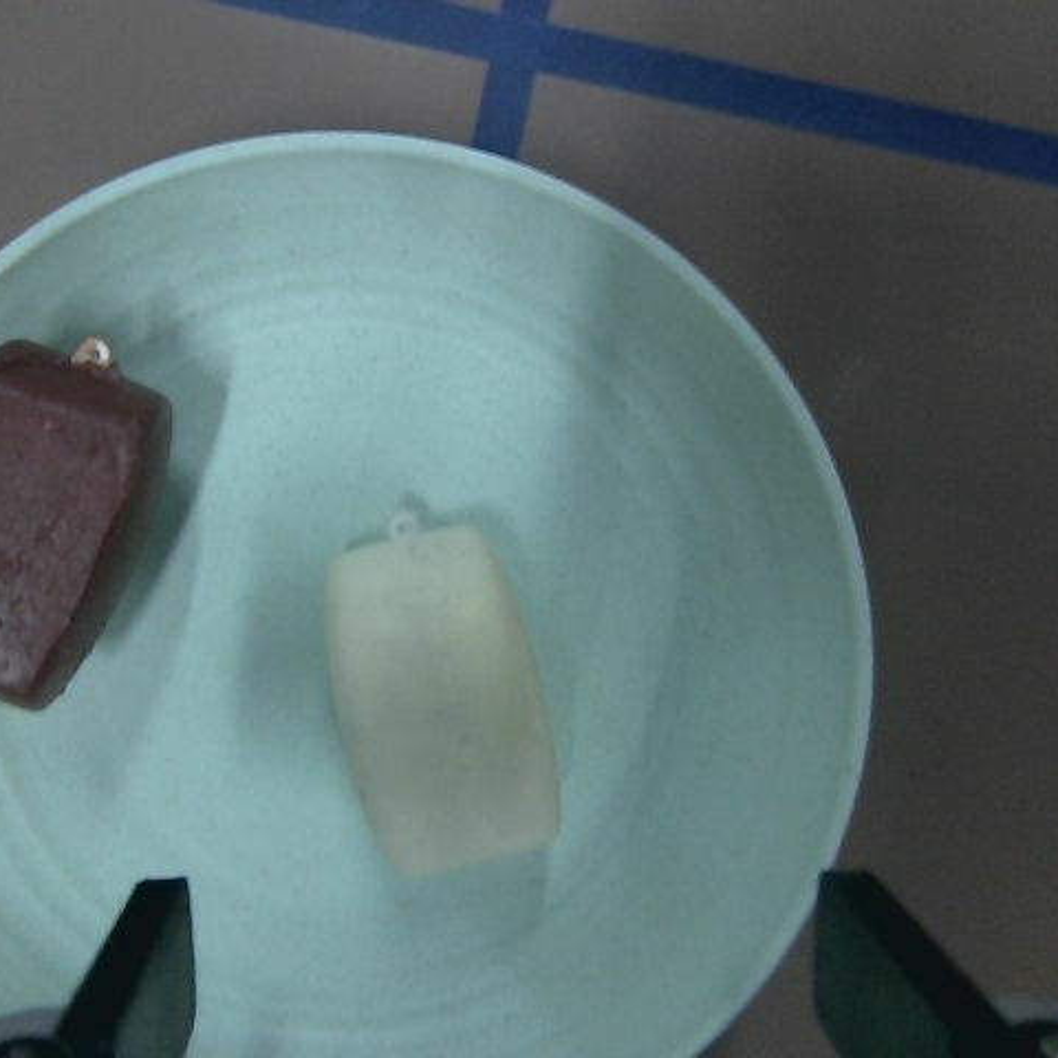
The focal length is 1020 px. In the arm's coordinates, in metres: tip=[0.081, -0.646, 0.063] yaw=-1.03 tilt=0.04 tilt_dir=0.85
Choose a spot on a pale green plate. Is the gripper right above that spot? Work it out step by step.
Pale green plate: at (375, 320)
Going straight down, the gripper lands at: (487, 837)
Offset right in the picture ~ -0.020 m
Offset up in the picture ~ 0.097 m
Picture right, in the arm's axes = (cos(yaw), sin(yaw)) = (cos(-1.03), sin(-1.03)) = (0.515, -0.857)
Picture up, in the arm's axes = (-sin(yaw), cos(yaw)) = (0.857, 0.515)
Move = offset right * picture right + offset up * picture up = -0.020 * (0.515, -0.857) + 0.097 * (0.857, 0.515) = (0.073, 0.067) m
Target = tip + move = (0.081, -0.646) + (0.073, 0.067) = (0.154, -0.579) m
Distance to move = sqrt(0.073**2 + 0.067**2) = 0.099 m
Lined up (within 0.02 m)? 0.099 >= 0.02, so no
